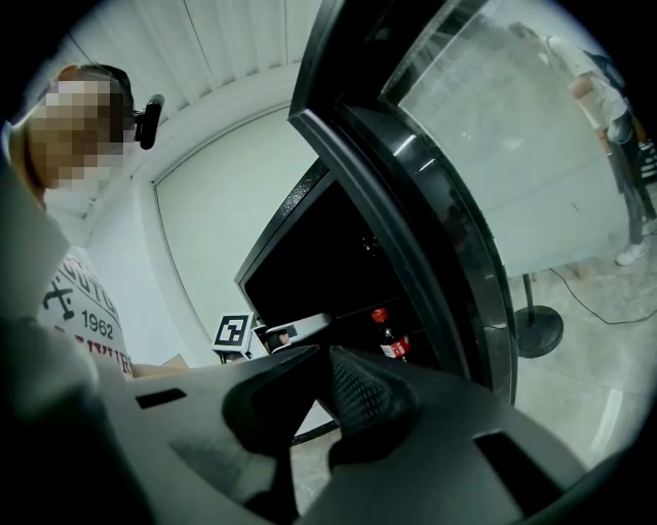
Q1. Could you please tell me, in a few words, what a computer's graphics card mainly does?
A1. Renders images for display

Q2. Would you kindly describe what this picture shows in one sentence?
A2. A wide-angle view over a gripper shows a dark open cabinet with a cola bottle inside, a person in a printed white shirt on the left, and another person standing in the background on the right.

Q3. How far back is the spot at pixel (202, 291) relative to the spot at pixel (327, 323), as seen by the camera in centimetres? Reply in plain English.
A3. The spot at pixel (202, 291) is more remote from the camera than the spot at pixel (327, 323) by 69.6cm.

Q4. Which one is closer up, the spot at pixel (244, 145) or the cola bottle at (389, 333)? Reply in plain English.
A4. Comparing the spot at pixel (244, 145) and the cola bottle at (389, 333), the smaller distance from the camera belongs to the cola bottle at (389, 333).

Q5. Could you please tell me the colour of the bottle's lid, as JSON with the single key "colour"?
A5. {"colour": "red"}

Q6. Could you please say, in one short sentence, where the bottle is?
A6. The bottle is inside the dark open cabinet.

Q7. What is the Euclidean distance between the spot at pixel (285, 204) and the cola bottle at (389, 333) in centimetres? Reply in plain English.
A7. A straight line from the spot at pixel (285, 204) to the cola bottle at (389, 333) would be 27.3cm long.

